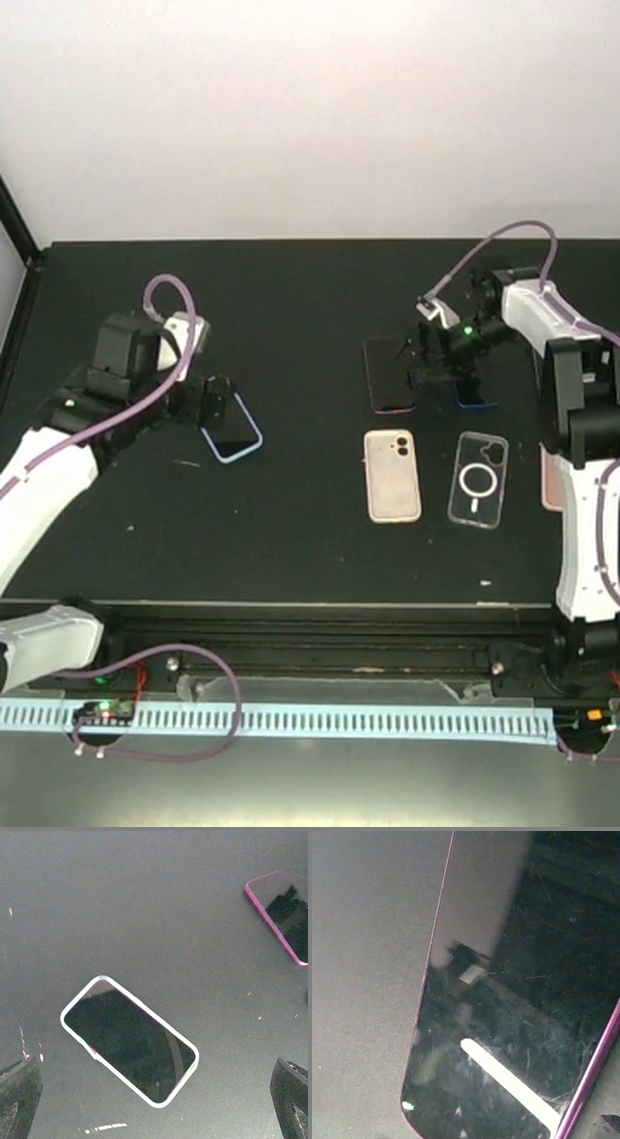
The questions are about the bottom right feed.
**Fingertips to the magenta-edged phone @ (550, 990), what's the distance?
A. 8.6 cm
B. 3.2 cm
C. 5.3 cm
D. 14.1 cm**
C. 5.3 cm

